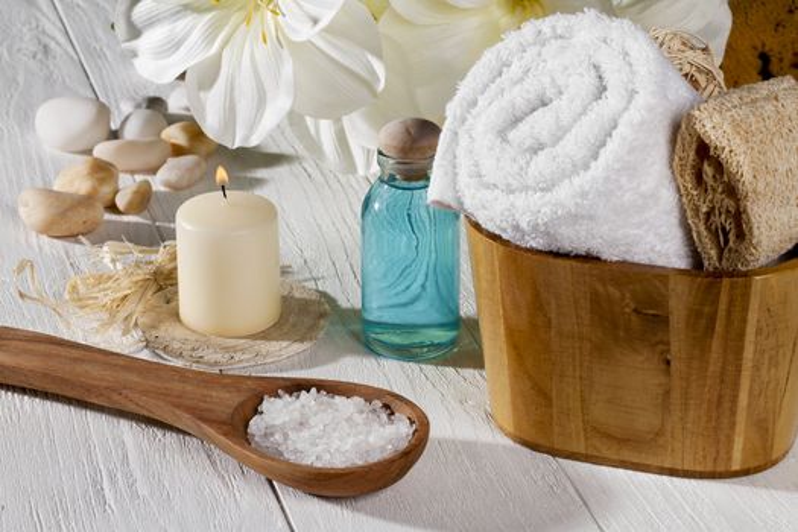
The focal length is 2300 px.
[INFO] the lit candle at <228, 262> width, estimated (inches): 1.9
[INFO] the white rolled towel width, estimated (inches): 4.2
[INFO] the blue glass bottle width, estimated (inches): 1.9
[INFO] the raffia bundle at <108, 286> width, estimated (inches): 1.8
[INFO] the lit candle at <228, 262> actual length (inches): 3.2
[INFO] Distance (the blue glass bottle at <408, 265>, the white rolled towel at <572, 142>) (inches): 6.9
